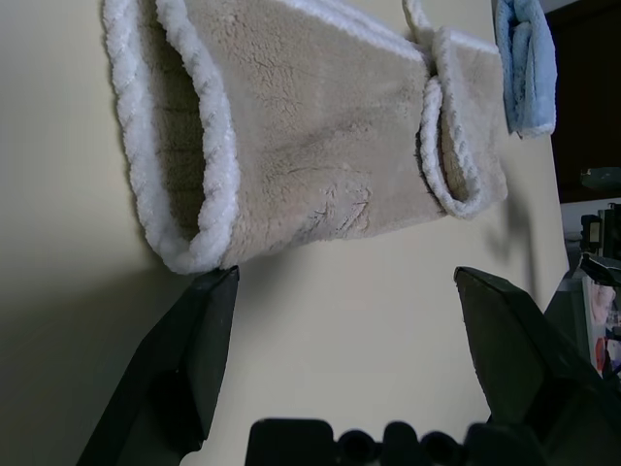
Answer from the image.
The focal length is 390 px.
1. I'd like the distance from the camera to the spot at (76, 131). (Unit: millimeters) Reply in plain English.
Close to 107 millimeters.
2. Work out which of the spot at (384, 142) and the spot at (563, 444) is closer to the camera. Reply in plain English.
The spot at (563, 444) sits closer.
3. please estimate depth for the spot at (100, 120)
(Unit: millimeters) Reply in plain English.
It's 112 millimeters away.
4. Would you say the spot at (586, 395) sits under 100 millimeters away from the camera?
yes
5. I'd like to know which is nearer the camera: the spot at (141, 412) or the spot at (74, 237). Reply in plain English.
The spot at (141, 412) is nearer.
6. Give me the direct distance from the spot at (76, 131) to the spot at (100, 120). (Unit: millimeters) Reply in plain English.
8 millimeters
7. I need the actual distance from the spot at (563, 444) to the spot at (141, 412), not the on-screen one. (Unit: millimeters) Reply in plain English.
Best guess: 76 millimeters.
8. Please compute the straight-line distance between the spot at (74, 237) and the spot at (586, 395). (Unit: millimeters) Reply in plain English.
123 millimeters
